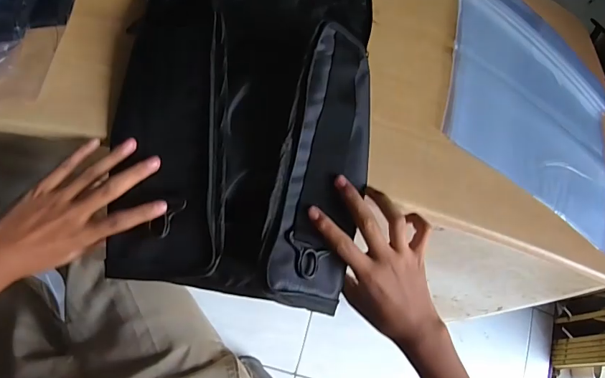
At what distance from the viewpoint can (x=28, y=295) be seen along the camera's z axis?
55.6cm

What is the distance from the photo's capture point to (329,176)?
430 mm

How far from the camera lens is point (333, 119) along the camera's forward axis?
43.9 centimetres

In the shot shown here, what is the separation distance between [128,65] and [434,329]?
0.411 meters

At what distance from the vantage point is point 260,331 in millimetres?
1133

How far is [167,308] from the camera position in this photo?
1.606ft

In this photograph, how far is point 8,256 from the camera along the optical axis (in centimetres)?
31.7

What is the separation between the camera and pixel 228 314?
1.150 metres

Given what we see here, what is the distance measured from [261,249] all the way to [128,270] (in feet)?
0.417

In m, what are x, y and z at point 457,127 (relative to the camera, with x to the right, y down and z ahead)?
(0.195, -0.081, 0.526)

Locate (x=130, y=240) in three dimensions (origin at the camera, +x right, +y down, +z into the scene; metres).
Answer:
(-0.156, 0.045, 0.379)

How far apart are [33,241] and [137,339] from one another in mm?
193

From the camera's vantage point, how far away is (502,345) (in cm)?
131.3

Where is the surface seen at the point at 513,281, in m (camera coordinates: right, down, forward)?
(0.376, 0.137, 0.700)

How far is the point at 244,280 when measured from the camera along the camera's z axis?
0.426 meters
